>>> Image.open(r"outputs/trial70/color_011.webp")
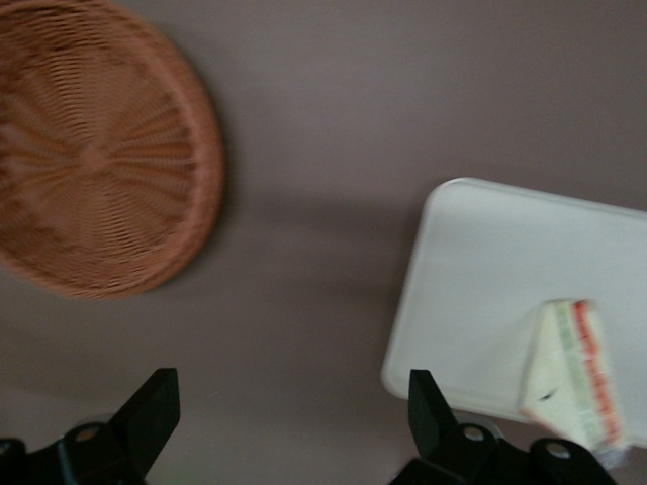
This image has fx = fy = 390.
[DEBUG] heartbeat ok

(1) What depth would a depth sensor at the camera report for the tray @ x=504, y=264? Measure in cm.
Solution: The tray @ x=504, y=264 sits about 42.2 centimetres away.
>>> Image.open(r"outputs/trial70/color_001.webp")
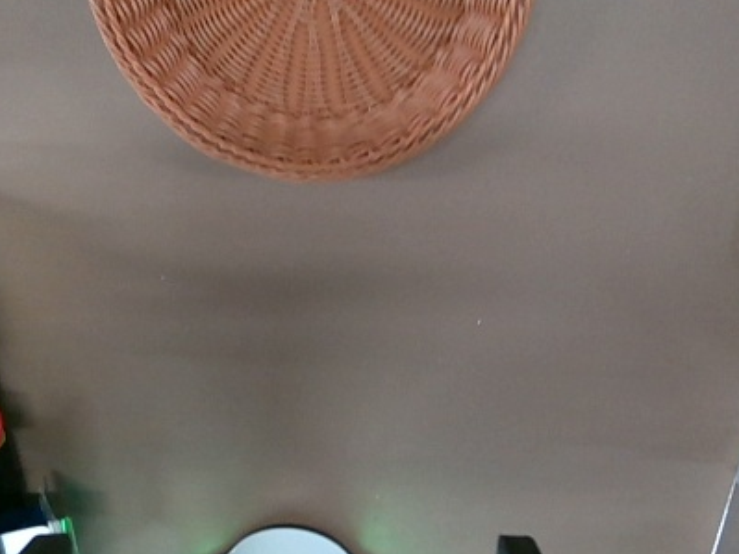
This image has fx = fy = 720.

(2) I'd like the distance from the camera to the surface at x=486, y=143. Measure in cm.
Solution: Roughly 56.0 centimetres from the viewpoint.
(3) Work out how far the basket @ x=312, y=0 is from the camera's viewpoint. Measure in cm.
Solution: Maybe 51.7 centimetres.
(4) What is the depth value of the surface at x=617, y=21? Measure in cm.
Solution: Estimated at 52.3 centimetres.
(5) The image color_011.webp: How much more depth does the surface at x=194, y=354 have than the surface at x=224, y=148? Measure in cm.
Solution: My estimate is 7.2 centimetres.
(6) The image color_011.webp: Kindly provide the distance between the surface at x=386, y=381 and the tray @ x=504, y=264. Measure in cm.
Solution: Estimated: 19.4 centimetres.
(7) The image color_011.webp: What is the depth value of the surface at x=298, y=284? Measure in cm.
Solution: 44.9 centimetres, roughly.
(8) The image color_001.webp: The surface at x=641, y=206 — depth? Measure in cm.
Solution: About 57.6 centimetres.
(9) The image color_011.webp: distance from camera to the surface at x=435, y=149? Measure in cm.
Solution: 39.7 centimetres or so.
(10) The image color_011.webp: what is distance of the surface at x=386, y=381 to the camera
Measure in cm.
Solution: About 47.2 centimetres.
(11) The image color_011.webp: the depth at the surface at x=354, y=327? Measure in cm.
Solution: Somewhere near 45.8 centimetres.
